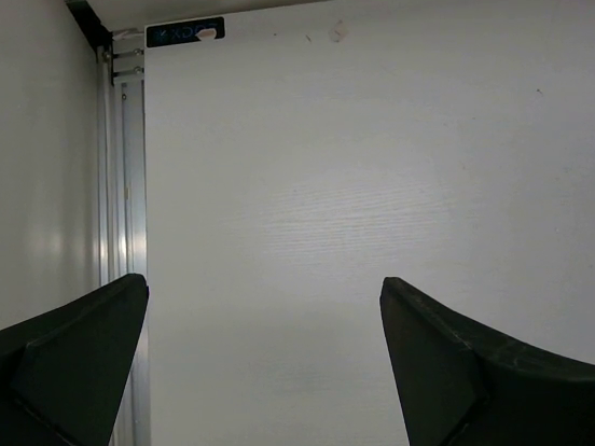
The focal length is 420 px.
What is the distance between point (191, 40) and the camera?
1.893ft

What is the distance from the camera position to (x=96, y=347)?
108 millimetres

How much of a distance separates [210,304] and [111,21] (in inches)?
16.15

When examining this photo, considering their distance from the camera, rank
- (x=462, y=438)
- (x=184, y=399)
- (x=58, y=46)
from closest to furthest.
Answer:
1. (x=462, y=438)
2. (x=184, y=399)
3. (x=58, y=46)

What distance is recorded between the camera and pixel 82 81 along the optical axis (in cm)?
54.9

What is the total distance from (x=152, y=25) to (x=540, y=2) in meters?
0.52

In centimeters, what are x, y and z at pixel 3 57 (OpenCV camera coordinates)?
(-28.4, -16.0, 39.8)

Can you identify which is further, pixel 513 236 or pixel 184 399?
pixel 513 236

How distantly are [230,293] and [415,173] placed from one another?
26.6 centimetres

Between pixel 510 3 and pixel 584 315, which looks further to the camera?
pixel 510 3

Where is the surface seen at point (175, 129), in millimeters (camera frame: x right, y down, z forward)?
(-160, -121, 547)

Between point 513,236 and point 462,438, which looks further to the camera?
point 513,236

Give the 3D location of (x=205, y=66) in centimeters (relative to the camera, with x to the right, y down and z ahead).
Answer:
(-12.4, -21.0, 56.8)

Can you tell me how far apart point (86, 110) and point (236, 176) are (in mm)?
224

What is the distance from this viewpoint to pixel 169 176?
533mm

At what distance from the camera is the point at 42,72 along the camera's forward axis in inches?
18.13

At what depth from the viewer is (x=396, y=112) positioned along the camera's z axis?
543 mm

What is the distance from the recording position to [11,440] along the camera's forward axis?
73 mm

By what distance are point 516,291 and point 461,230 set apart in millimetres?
91

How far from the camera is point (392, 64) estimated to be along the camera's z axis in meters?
0.56

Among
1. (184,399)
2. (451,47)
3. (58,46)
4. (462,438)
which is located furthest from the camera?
(451,47)

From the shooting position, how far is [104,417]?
11.2 cm

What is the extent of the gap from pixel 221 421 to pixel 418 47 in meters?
0.52
